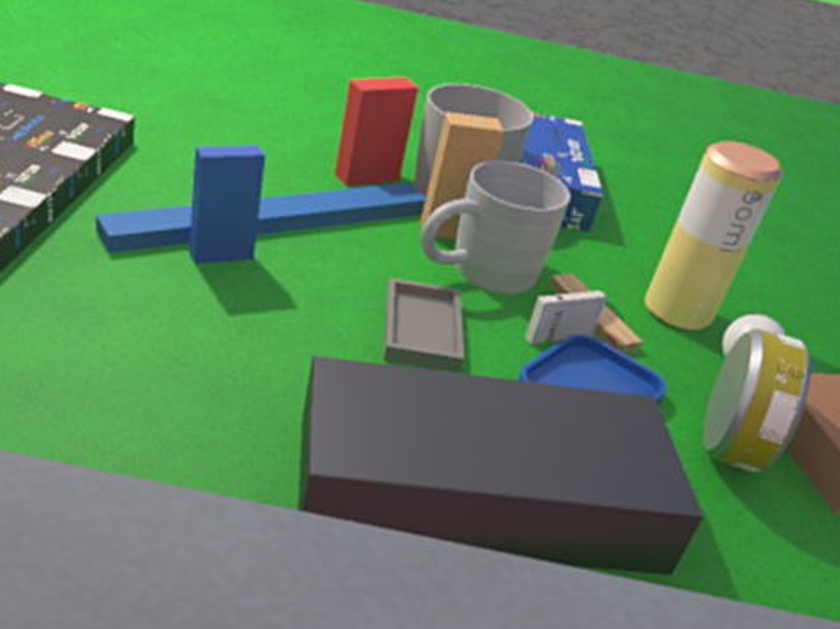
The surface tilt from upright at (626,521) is 0 degrees.
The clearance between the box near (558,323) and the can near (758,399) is 9.4 cm.
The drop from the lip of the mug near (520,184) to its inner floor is 7.2 cm.
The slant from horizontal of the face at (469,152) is 90 degrees.
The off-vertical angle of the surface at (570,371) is 90 degrees.
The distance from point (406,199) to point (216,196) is 19.0 cm.
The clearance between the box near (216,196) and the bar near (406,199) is 1.3 cm.
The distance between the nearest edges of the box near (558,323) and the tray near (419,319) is 4.9 cm.
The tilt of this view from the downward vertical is 57 degrees.
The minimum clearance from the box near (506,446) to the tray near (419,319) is 6.4 cm.
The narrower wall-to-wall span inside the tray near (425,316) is 4.4 cm.
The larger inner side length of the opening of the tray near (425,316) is 7.6 cm.
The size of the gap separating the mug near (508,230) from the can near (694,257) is 8.1 cm.
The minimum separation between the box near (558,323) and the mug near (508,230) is 5.0 cm.
